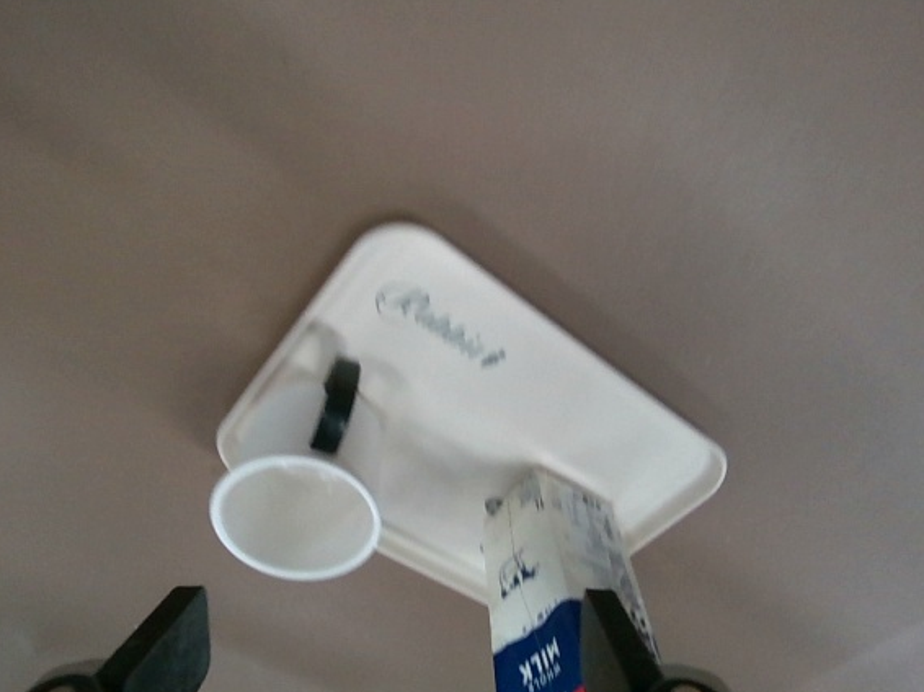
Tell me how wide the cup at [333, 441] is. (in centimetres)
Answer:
8.0cm
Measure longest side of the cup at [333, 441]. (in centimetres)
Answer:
12.1cm
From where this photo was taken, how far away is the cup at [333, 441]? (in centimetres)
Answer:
34.2cm
